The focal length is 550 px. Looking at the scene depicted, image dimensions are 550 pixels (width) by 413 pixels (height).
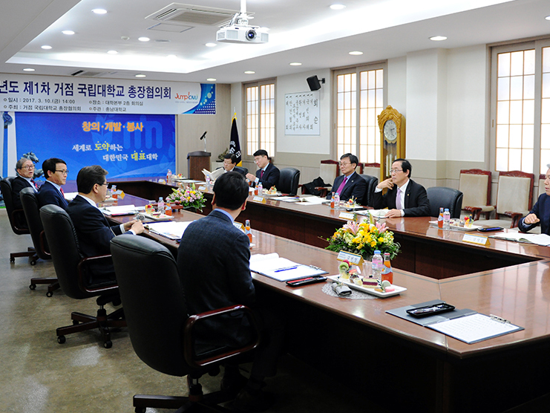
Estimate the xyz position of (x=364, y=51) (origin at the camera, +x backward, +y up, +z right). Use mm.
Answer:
(-7594, 2140, 1243)

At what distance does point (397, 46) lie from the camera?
23.5 feet

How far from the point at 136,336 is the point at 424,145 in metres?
6.03

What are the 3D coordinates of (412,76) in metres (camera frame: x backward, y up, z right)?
(-7.65, 1.82, 1.92)

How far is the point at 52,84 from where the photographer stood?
10746 mm

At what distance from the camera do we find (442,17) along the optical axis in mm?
5458

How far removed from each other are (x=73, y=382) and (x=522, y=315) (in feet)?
7.86

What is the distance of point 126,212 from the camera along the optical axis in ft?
16.9

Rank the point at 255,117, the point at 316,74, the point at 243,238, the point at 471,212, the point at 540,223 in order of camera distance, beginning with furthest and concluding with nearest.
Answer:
the point at 255,117
the point at 316,74
the point at 471,212
the point at 540,223
the point at 243,238

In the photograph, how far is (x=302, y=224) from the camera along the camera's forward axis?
5495mm

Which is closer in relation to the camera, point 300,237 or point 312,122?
point 300,237

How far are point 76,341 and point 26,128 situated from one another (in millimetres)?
8043

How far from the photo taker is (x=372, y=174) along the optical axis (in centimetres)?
856

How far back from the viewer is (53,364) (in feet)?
11.2

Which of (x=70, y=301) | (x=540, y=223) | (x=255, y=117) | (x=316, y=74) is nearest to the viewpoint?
(x=540, y=223)

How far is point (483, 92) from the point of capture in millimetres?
7044

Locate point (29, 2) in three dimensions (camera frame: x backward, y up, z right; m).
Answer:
(-4.69, 1.71, -2.07)

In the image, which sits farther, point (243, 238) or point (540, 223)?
point (540, 223)

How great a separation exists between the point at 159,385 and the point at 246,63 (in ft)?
22.3

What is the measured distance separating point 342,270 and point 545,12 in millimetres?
4077

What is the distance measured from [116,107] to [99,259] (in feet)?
28.0

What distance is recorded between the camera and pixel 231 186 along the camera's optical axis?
2613mm

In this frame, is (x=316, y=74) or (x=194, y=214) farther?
(x=316, y=74)
